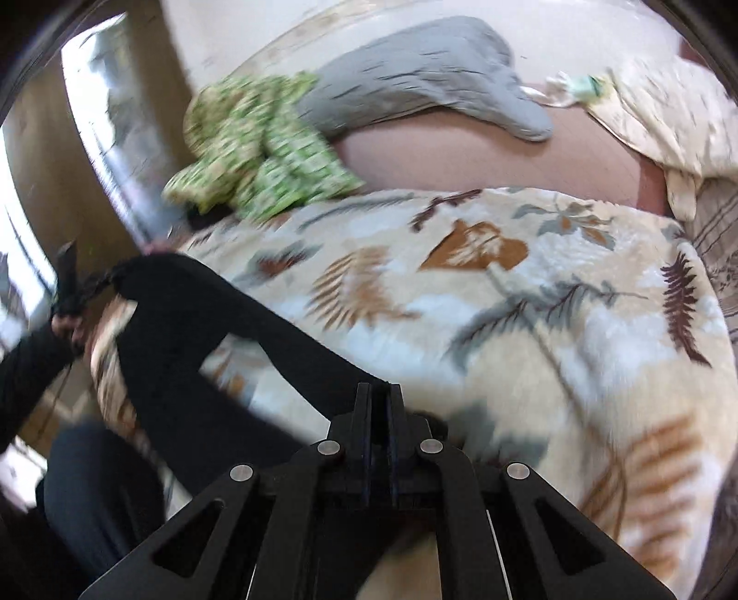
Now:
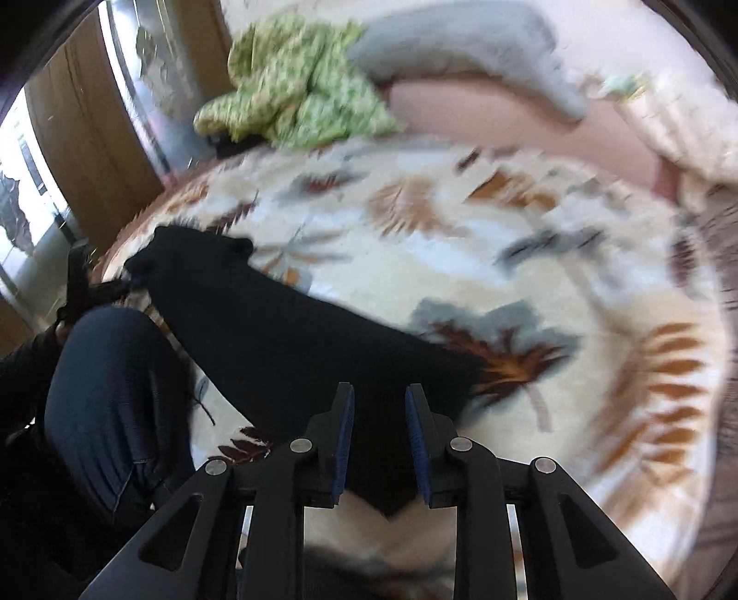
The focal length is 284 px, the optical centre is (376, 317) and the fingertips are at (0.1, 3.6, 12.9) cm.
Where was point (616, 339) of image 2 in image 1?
[589, 444]
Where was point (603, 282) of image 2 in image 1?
[579, 361]
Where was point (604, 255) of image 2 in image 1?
[582, 321]
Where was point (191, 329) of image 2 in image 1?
[158, 429]
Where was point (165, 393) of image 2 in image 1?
[139, 498]
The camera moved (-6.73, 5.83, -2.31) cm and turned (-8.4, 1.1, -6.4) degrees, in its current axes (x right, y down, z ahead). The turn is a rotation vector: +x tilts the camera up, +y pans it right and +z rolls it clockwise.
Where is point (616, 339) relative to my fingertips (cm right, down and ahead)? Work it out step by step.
Match in image 1: (589, 444)
Lens distortion: too large to triangulate
Depth by eye: about 16.5 cm
Right of the camera: about 19.1 cm
Down from the camera: about 1.7 cm
From the fingertips = (right, down, depth) - fingertips = (19.1, 1.7, 16.5) - (0.1, 3.6, 12.9) = (19.0, -1.9, 3.6) cm
Would closing now pinch that exact spot? no
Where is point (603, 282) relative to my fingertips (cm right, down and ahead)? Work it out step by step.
Match in image 1: (579, 361)
Lens distortion: too large to triangulate
Depth by eye: about 20.5 cm
Right of the camera: about 21.6 cm
Down from the camera: about -3.4 cm
From the fingertips = (right, down, depth) - fingertips = (21.6, -3.4, 20.5) - (0.1, 3.6, 12.9) = (21.5, -7.0, 7.6) cm
Would closing now pinch that exact spot? no
